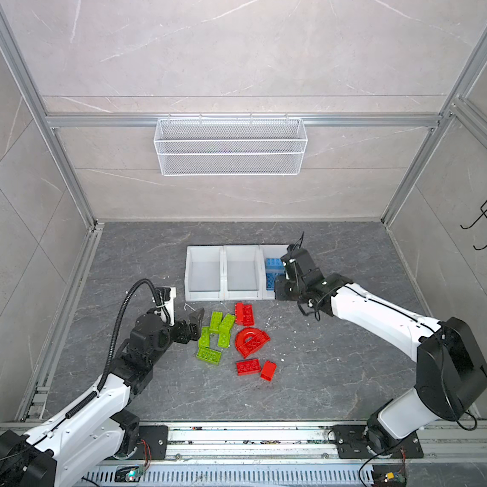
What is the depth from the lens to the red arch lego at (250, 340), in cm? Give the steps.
Real span ≈ 9.2 cm
Edges: (237, 349), (262, 330)
Span in pixels = √((262 − 237)² + (349 − 330)²) = 31 px
Focal length ≈ 310 px
Depth = focal length × real span / span in pixels = 310 × 9.2 / 31 = 92.0 cm
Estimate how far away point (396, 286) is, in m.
1.047
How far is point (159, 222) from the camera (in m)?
1.237
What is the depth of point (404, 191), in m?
1.132
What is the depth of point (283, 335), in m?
0.928
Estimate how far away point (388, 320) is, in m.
0.502
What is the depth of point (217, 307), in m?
0.990
